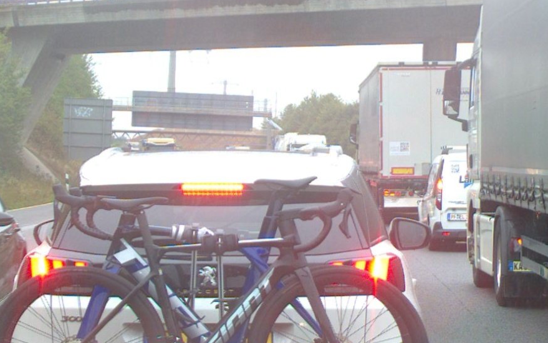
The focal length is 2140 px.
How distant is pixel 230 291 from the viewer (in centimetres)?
804

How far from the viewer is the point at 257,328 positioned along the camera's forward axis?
7.89 metres

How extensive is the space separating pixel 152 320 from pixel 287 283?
0.51 meters

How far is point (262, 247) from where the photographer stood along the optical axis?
803cm

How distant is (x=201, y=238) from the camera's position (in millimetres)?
8010

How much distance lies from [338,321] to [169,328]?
2.26 feet

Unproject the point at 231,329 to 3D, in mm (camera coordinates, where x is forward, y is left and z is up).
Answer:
(8096, 160, -593)

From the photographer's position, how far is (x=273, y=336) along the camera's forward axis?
7.85 meters

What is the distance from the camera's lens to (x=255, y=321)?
783 cm

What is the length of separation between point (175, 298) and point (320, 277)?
551 millimetres

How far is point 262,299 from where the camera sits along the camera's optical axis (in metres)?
8.08

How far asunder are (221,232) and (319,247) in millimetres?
563

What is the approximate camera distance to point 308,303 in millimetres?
7880

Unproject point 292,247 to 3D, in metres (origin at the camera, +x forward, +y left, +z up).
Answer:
(8.02, -0.07, -0.28)

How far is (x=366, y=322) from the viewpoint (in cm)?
848

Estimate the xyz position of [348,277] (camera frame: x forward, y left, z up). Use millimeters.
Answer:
(8486, -299, -416)
